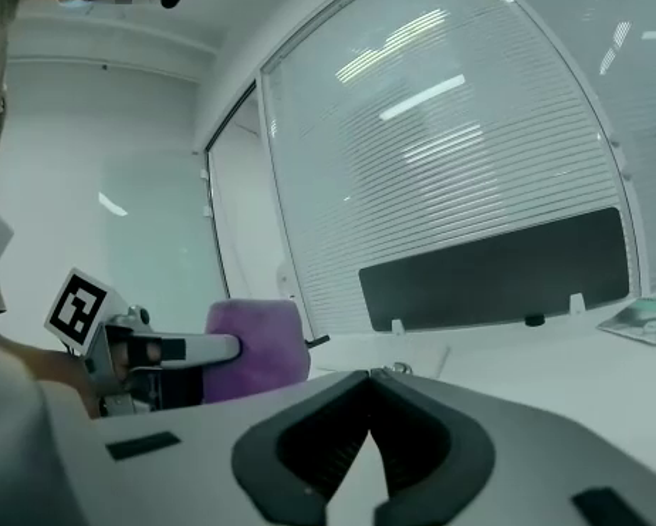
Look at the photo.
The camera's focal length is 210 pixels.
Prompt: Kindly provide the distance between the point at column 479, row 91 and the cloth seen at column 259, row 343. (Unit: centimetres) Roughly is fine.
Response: 80

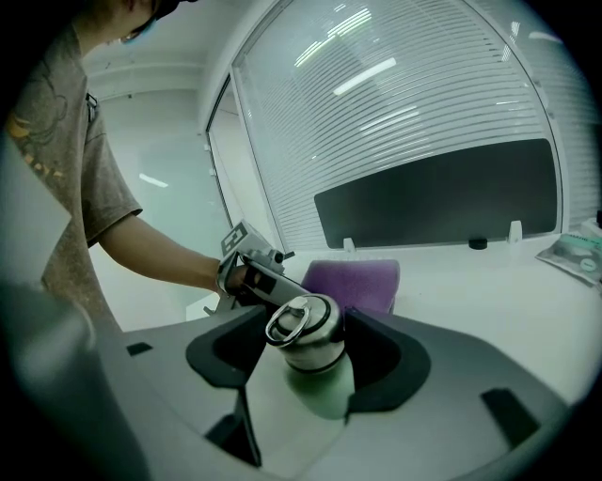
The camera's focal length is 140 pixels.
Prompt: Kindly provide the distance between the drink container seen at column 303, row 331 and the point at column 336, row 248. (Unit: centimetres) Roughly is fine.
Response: 52

